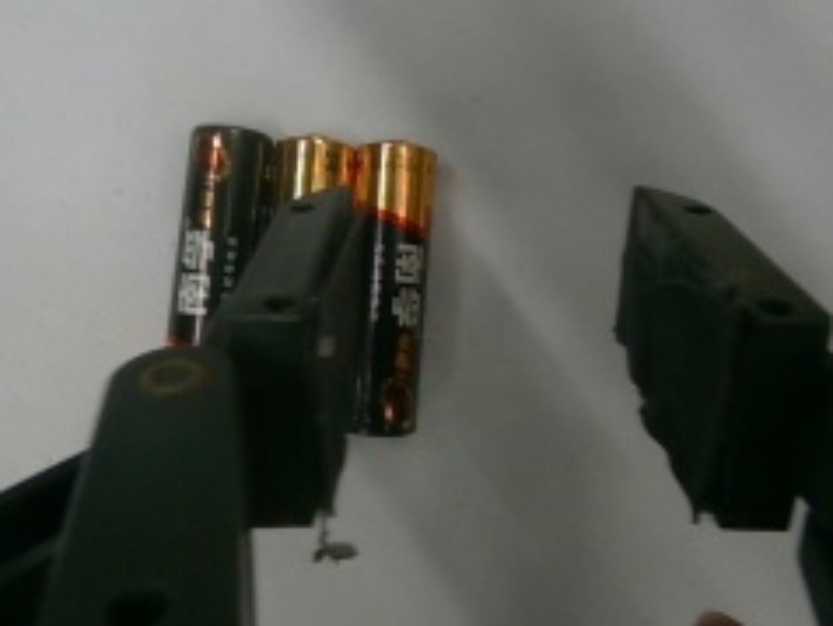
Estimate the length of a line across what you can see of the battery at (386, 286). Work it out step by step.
Real span: about 5.0 cm
Opposite edges: (375, 435), (398, 143)
Span in pixels = sqrt((398 - 375)^2 + (435 - 143)^2) = 293 px
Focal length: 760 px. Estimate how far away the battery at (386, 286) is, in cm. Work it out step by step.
Distance from the camera = focal length * real span / span in pixels = 760 * 5.0 / 293 = 13.0 cm
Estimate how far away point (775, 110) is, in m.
0.15
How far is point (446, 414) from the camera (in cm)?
13.8
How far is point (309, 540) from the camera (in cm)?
13.3
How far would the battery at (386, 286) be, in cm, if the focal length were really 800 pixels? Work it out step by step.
Distance from the camera = focal length * real span / span in pixels = 800 * 5.0 / 293 = 13.7 cm
